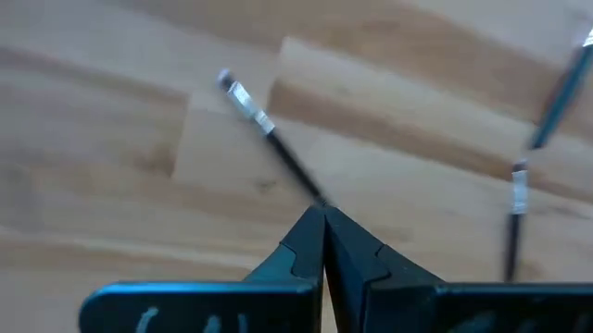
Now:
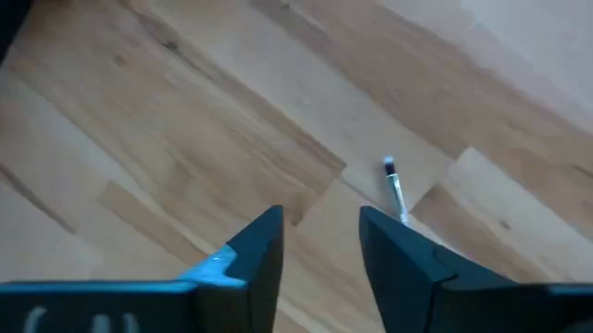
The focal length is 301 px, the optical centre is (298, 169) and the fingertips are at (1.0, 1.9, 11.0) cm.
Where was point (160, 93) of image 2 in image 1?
out of view
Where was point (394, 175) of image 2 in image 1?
[235, 84]
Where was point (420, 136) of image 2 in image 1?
[240, 41]
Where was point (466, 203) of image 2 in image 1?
[306, 84]
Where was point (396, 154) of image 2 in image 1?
[227, 65]
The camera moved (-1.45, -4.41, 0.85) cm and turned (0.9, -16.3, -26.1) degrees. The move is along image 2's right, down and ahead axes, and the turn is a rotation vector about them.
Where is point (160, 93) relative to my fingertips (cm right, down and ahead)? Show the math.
Match in image 1: out of view, so can't triangulate
Depth ≈ 15.6 cm
Right of the camera = (x - centre x) · depth / focal length = (160 - 298) · 15.6 / 301 = -7.2 cm
Down from the camera = (y - centre y) · depth / focal length = (93 - 169) · 15.6 / 301 = -3.9 cm
Offset = (right, down, depth) - fingertips = (-7.2, -3.9, 15.6) - (1.0, 1.9, 11.0) = (-8.2, -5.8, 4.6) cm
Is that point where the fingertips would close? no
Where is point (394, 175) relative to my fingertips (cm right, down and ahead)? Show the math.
Match in image 1: (235, 84)
Lens distortion: small
Corrected for the turn = (235, 84) rotated by (-0.9, 16.3, 26.1) degrees = (361, 89)
Shift in y = 89 - 175 = -86 px
Pixels from centre = 89 - 169 = -80 px
Depth = (focal length · move down - pixels from centre · move ahead) / shift = (301 · (-4.41) - (-80) · 0.85) / (-86) = (-1327.41 - (-68)) / (-86) = -1259.41 / (-86) = 14.6 cm
Right of the camera = (x - centre x) · depth / focal length = (394 - 298) · 14.6 / 301 = 4.7 cm
Down from the camera = (y - centre y) · depth / focal length = (175 - 169) · 14.6 / 301 = 0.3 cm
Offset = (right, down, depth) - fingertips = (4.7, 0.3, 14.6) - (1.0, 1.9, 11.0) = (3.7, -1.6, 3.6) cm
Is that point where the fingertips would close? no
